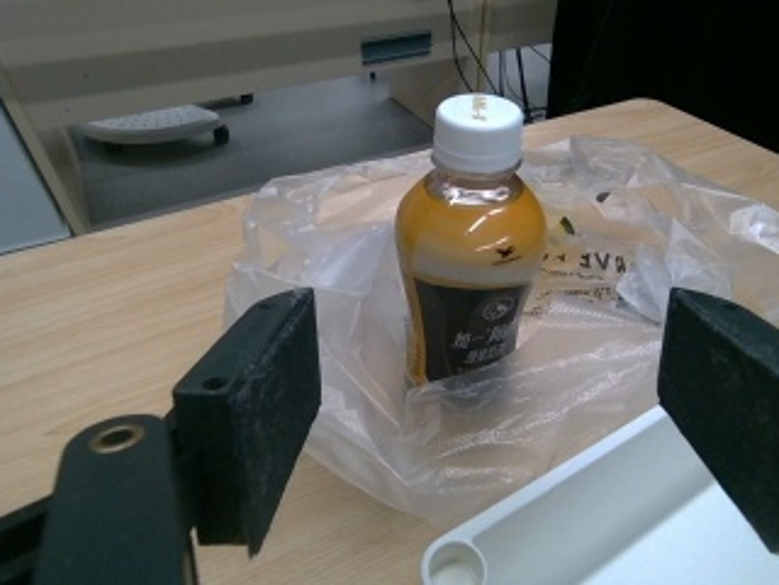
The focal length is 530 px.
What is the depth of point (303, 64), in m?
1.362
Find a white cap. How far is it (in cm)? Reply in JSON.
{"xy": [478, 127], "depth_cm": 16.8}
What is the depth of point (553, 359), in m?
0.189
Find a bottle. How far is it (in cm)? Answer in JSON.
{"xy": [471, 237], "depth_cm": 18.3}
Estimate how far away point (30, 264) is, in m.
0.369
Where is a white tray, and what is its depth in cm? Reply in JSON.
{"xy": [624, 517], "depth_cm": 22.2}
